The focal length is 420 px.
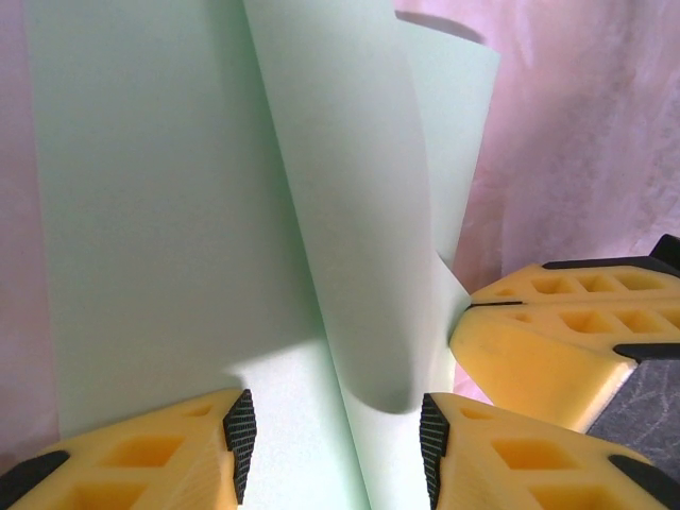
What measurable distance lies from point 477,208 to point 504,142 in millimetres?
22

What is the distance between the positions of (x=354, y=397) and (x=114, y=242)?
0.070 metres

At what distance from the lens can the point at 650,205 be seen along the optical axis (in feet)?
0.790

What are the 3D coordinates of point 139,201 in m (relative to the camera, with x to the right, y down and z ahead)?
(-0.031, -0.009, 0.068)

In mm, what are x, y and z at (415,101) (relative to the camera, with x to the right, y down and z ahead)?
(19, -37, 98)

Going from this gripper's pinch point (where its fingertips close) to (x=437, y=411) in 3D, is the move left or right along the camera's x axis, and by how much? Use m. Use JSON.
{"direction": "right", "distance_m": 0.020}

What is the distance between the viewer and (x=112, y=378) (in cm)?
7.3

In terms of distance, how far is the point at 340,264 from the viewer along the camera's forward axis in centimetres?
9.4

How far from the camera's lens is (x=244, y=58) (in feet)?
0.235

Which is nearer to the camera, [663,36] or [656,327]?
[656,327]

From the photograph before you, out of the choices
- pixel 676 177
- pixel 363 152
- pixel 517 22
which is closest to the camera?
pixel 363 152

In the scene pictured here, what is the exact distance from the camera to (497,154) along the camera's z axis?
128 mm

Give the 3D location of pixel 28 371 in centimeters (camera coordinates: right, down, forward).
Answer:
(-4.8, 1.8, 6.4)

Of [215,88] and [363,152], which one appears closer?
[215,88]

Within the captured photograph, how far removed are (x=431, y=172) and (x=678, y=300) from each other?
2.90 inches

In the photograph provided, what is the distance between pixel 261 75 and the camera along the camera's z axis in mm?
73

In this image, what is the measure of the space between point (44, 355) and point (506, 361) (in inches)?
3.87

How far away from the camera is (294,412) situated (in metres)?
0.104

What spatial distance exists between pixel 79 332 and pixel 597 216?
0.210m

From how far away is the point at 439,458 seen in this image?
0.083m

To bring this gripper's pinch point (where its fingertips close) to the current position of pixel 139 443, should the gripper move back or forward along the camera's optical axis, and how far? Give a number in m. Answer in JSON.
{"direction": "back", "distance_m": 0.023}

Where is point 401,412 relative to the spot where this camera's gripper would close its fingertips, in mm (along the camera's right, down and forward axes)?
(17, 6, 15)

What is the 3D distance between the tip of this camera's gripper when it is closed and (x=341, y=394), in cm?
1.9

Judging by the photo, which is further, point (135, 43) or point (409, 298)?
point (409, 298)

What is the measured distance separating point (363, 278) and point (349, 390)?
0.031m

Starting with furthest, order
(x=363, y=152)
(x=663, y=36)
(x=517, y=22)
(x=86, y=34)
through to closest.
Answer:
1. (x=663, y=36)
2. (x=517, y=22)
3. (x=363, y=152)
4. (x=86, y=34)

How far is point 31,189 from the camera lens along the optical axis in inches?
2.29
